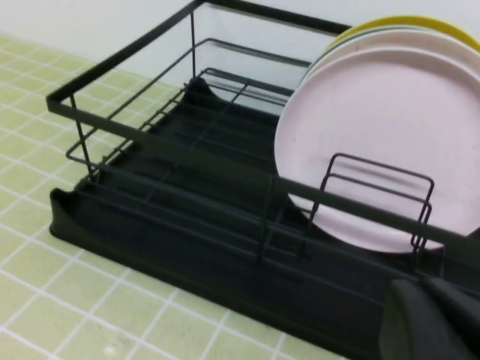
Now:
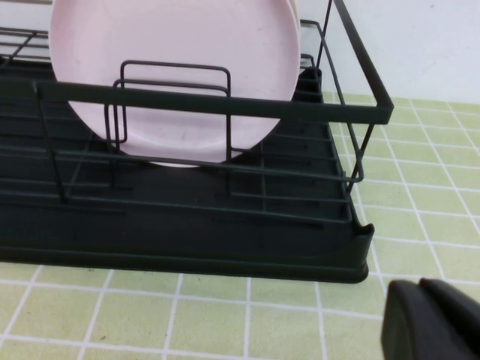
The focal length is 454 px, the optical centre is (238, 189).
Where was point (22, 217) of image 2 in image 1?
[221, 261]
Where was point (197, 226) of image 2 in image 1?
[366, 315]
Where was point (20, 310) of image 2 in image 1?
[209, 348]
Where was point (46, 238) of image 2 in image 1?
[237, 288]
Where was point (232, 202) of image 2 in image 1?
hidden
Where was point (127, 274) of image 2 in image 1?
[297, 343]
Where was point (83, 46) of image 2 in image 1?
[302, 126]
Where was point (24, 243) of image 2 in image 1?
[221, 288]
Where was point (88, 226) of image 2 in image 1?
[271, 286]
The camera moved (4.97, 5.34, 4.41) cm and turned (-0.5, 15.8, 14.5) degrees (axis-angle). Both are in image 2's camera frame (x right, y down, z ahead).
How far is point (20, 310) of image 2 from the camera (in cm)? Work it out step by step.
In image 1: (209, 348)
Lens distortion: small
Without the rotation = (209, 348) rotated by (0.5, -15.8, -14.5) degrees = (123, 369)
Disparity in x = 123 - 20 = 103 px
Pixels from centre = 123 - 238 = -115 px
Depth = (focal length * move right - pixels from centre * move ahead) / disparity = (454 * 4.97 - (-115) * 4.41) / 103 = (2256.38 - (-507.15)) / 103 = 2763.53 / 103 = 26.8 cm
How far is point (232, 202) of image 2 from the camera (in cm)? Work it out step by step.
In image 1: hidden, so can't triangulate
Depth ~ 35.4 cm
